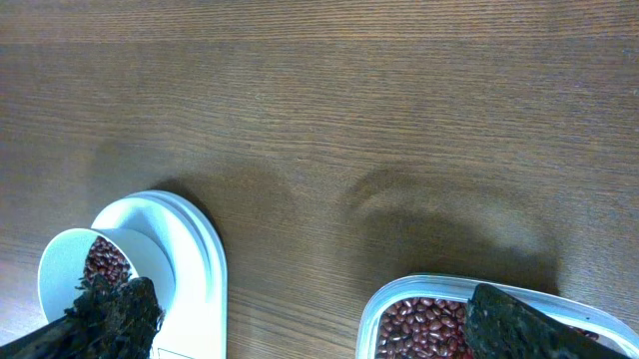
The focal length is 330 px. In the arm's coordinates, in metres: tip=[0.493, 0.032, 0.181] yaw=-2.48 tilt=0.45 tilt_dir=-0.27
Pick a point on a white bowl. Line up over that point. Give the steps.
White bowl: pixel (63, 259)
Going straight down, the gripper lands at: (379, 206)
Gap right in the picture ≈ -0.274 m
Gap up in the picture ≈ -0.054 m
Picture right, in the arm's axes = (cos(yaw), sin(yaw)) = (cos(-2.48), sin(-2.48)) = (-0.789, -0.614)
Picture up, in the arm's axes = (-sin(yaw), cos(yaw)) = (0.614, -0.789)
Move = gap right · picture right + gap up · picture up = -0.274 · (-0.789, -0.614) + (-0.054) · (0.614, -0.789) = (0.183, 0.211) m
Goal = tip + move = (0.493, 0.032) + (0.183, 0.211) = (0.676, 0.243) m
Length of the move = √(0.183² + 0.211²) = 0.279 m
Lined up to begin with (within 0.02 m)? 0.279 ≥ 0.02, so no
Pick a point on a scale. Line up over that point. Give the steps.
Scale: pixel (154, 212)
Going straight down, the gripper lands at: (379, 206)
Gap right in the picture ≈ -0.199 m
Gap up in the picture ≈ -0.012 m
Picture right, in the arm's axes = (cos(yaw), sin(yaw)) = (cos(-2.48), sin(-2.48)) = (-0.789, -0.614)
Picture up, in the arm's axes = (-sin(yaw), cos(yaw)) = (0.614, -0.789)
Move = gap right · picture right + gap up · picture up = -0.199 · (-0.789, -0.614) + (-0.012) · (0.614, -0.789) = (0.150, 0.132) m
Goal = tip + move = (0.493, 0.032) + (0.150, 0.132) = (0.643, 0.164) m
Length of the move = √(0.150² + 0.132²) = 0.200 m
Lined up to begin with (within 0.02 m)? 0.200 ≥ 0.02, so no
